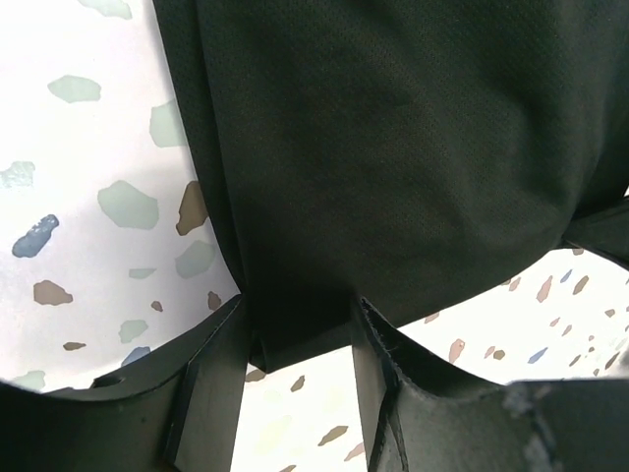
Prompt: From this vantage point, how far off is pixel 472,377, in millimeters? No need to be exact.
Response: 74

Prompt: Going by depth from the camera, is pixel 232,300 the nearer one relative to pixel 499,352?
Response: yes

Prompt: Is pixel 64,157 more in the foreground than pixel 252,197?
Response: yes

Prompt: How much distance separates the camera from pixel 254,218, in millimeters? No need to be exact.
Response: 132

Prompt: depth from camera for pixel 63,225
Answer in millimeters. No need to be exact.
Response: 113

